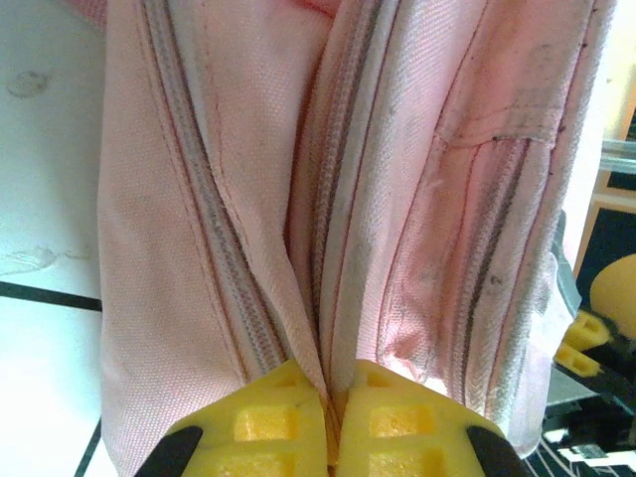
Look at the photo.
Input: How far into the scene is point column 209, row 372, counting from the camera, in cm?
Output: 10.8 centimetres
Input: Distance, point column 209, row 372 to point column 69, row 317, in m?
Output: 0.051 metres
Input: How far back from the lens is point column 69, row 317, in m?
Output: 0.121 metres
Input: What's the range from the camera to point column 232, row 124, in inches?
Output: 3.8 inches
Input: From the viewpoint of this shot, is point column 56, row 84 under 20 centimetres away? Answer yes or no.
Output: yes
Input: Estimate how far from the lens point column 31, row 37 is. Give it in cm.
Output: 9.6 centimetres
